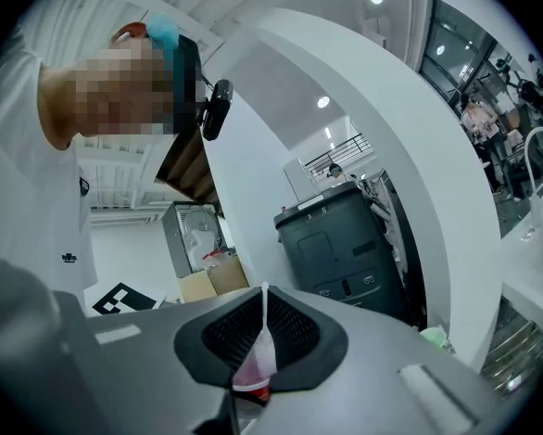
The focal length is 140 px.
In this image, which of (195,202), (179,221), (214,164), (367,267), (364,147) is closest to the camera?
(367,267)

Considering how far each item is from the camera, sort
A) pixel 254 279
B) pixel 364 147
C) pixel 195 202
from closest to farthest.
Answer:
1. pixel 254 279
2. pixel 195 202
3. pixel 364 147

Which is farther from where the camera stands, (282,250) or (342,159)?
(342,159)

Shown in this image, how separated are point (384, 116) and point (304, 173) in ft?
5.620

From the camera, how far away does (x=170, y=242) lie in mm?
1490

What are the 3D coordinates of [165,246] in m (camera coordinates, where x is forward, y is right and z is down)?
(2.691, -2.409, 0.651)

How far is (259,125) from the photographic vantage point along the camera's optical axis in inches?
83.98

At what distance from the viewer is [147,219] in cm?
247.8

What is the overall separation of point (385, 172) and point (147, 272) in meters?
3.776

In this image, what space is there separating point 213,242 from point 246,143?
119.8 centimetres

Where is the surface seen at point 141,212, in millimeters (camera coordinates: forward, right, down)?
(2163, -2568, -98)

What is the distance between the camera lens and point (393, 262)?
576mm

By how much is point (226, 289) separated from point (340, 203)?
2.438ft

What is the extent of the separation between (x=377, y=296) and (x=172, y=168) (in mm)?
2573

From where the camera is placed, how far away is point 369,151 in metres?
4.326

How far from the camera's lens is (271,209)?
4.009 feet

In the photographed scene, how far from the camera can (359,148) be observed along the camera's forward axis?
444.2 cm

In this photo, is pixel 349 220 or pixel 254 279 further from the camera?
pixel 254 279

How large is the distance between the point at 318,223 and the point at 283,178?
1294 mm

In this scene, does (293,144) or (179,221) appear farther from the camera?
(293,144)

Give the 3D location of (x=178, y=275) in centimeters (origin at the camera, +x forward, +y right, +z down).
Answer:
(143.8, -113.0, 71.0)

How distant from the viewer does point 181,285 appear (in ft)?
2.877

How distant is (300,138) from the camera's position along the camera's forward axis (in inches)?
188.08
